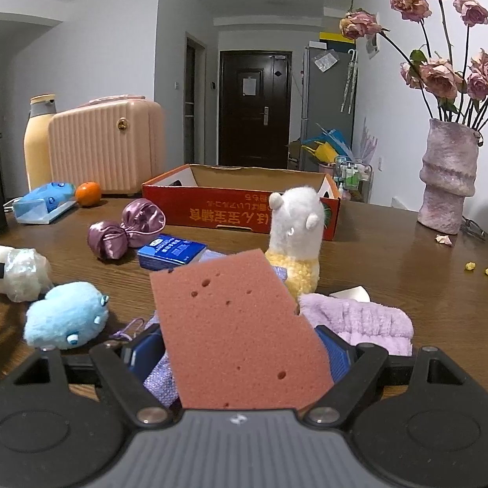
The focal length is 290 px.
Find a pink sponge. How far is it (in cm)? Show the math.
Pixel: (239, 331)
Edges: (167, 355), (308, 322)
Size in the image = √((308 - 167)² + (355 - 322)²) = 145 px
True size ≈ 6.3 cm
Depth = focal length · true size / size in the image = 290 · 6.3 / 145 = 12.6 cm
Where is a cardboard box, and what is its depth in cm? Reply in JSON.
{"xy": [239, 213], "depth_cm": 46.4}
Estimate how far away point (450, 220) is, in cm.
51.0
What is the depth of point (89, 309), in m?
0.232
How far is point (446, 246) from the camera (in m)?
0.465
